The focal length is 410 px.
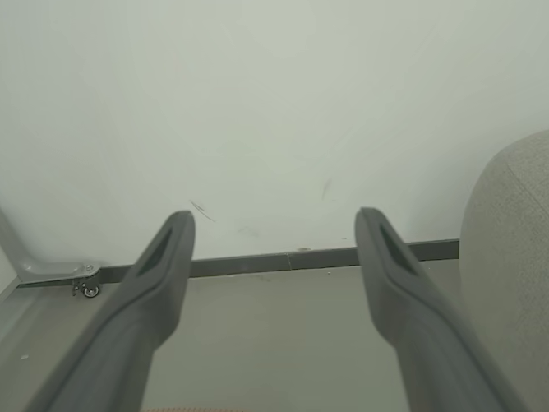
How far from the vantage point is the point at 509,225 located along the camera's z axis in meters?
0.440

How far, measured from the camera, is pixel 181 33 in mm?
716

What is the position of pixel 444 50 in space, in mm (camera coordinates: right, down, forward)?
(263, -240, 668)

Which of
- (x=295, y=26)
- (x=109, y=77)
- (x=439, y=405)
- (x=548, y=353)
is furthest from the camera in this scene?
(x=109, y=77)

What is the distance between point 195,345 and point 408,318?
2.587 feet

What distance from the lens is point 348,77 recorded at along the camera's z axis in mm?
712

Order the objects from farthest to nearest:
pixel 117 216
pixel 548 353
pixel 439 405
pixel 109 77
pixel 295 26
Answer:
pixel 117 216, pixel 109 77, pixel 295 26, pixel 548 353, pixel 439 405

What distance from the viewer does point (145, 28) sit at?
0.719 metres

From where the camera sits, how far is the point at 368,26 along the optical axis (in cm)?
66.8

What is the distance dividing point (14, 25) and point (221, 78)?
15.84 inches

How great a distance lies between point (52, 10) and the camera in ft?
2.393

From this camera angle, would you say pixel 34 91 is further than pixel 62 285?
No

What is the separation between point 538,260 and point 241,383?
0.515 m

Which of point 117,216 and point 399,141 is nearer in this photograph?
point 399,141

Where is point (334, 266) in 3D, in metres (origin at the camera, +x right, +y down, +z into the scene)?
(0.135, 0.138, 0.921)

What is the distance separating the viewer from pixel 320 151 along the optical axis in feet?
2.584

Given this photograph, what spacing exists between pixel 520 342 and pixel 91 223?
0.885m

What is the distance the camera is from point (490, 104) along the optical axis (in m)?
0.701

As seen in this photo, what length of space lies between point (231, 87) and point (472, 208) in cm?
44.7

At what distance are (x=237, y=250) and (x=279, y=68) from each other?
0.413 meters

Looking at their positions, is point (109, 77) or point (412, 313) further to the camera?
point (109, 77)

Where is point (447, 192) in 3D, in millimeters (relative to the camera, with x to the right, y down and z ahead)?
(328, -25, 795)

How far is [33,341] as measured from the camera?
2.914 feet
